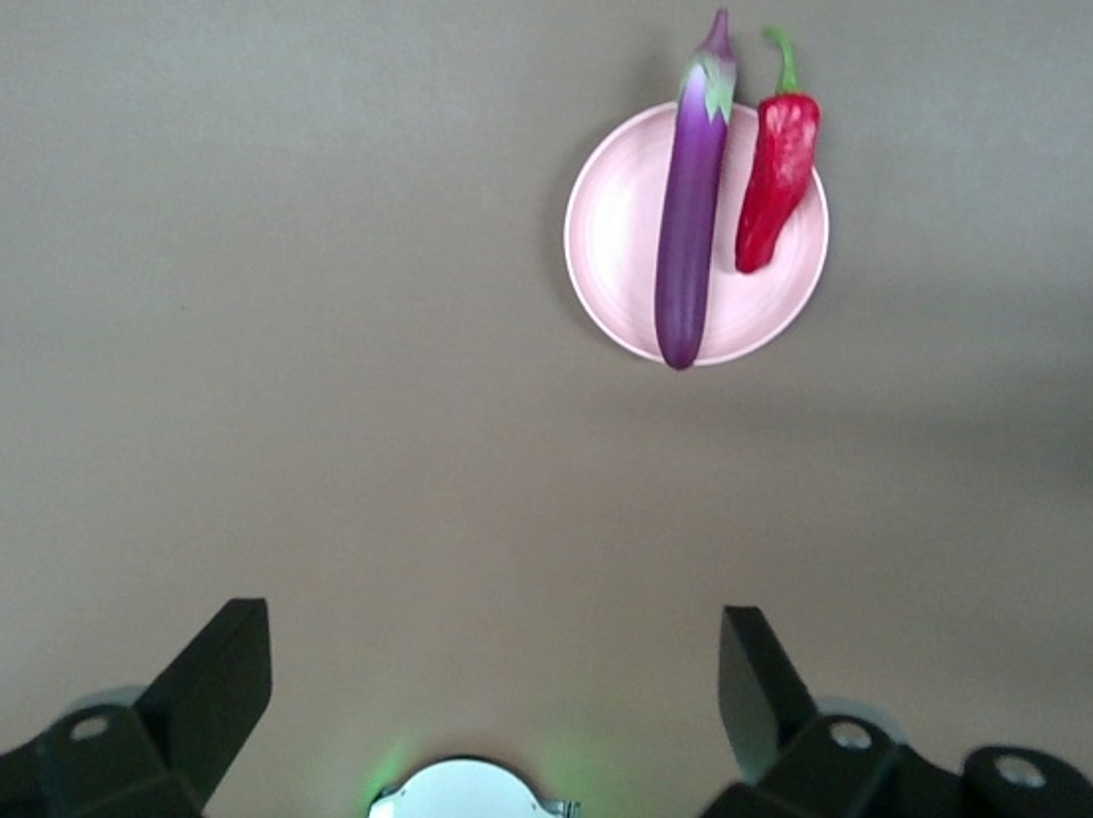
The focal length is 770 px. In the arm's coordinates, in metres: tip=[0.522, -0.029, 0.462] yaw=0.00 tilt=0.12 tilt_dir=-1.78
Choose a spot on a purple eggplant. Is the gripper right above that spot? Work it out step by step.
Purple eggplant: at (684, 251)
Where the gripper would land: (545, 316)
Gap right in the picture ≈ 0.102 m
Gap up in the picture ≈ 0.054 m
Picture right, in the arm's axes = (cos(yaw), sin(yaw)) = (cos(0.00), sin(0.00)) = (1.000, 0.000)
Picture up, in the arm's axes = (-sin(yaw), cos(yaw)) = (0.000, 1.000)
Move = gap right * picture right + gap up * picture up = 0.102 * (1.000, 0.000) + 0.054 * (0.000, 1.000) = (0.102, 0.054) m
Goal = tip + move = (0.522, -0.029) + (0.102, 0.054) = (0.624, 0.025) m
Distance to move = sqrt(0.102^2 + 0.054^2) = 0.115 m
Lined up (within 0.02 m)? 0.115 >= 0.02, so no
